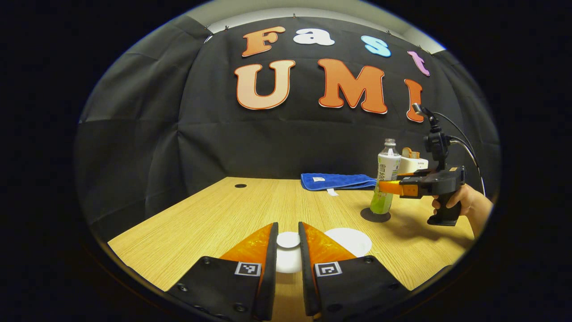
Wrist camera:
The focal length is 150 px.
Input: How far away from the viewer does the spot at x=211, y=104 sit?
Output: It's roughly 65.7cm from the lens.
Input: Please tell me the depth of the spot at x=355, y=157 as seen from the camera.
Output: Close to 66.4cm.
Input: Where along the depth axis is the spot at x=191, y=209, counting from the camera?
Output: About 35.8cm.
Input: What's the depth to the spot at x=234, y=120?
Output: Looks like 69.9cm.
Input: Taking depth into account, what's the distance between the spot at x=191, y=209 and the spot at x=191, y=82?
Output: ~75.1cm
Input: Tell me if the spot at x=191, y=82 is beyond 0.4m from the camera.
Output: Yes.
